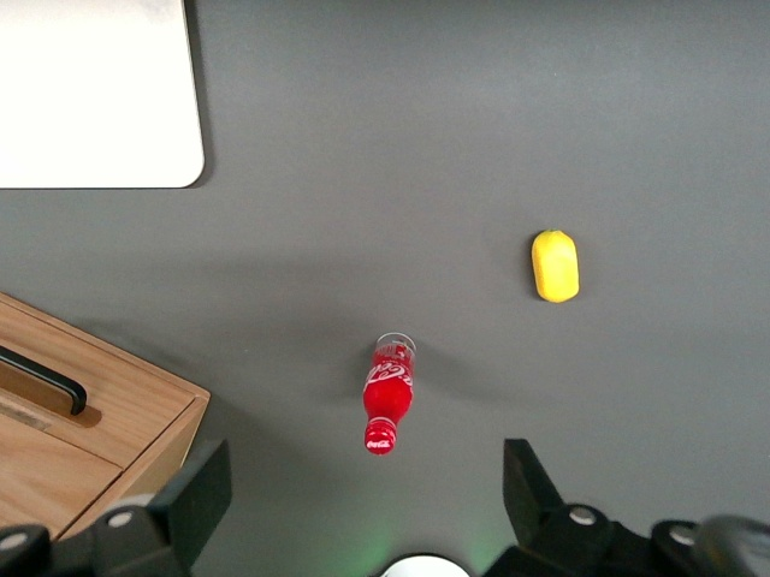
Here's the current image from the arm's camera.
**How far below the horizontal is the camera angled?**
71 deg.

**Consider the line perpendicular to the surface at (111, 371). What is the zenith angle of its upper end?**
89 deg.

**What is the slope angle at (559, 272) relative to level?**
7 deg.

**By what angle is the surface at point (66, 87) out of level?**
0 deg.

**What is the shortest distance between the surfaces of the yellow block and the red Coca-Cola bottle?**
15.5 centimetres.

